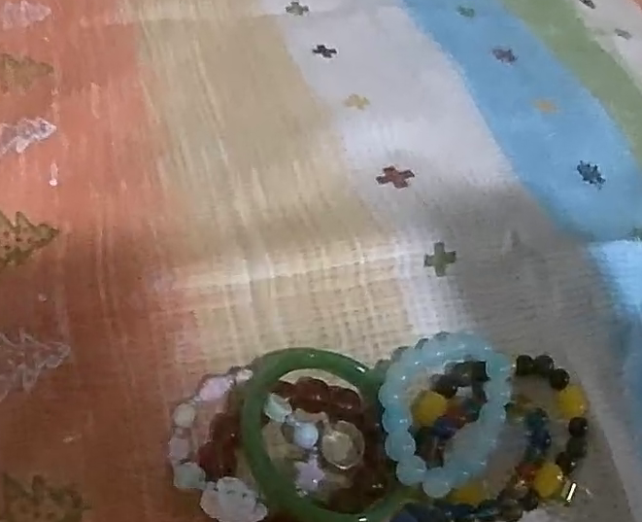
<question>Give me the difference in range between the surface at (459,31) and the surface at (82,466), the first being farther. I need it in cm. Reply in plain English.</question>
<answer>The distance from the camera to the surface at (459,31) minus the distance to the surface at (82,466) comes out to 23.1 centimetres.</answer>
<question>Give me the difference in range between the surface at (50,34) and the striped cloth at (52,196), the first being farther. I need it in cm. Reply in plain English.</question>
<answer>The distance from the camera to the surface at (50,34) minus the distance to the striped cloth at (52,196) comes out to 7.9 centimetres.</answer>
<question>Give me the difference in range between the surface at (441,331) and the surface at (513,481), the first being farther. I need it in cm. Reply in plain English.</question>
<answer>The distance from the camera to the surface at (441,331) minus the distance to the surface at (513,481) comes out to 3.6 centimetres.</answer>
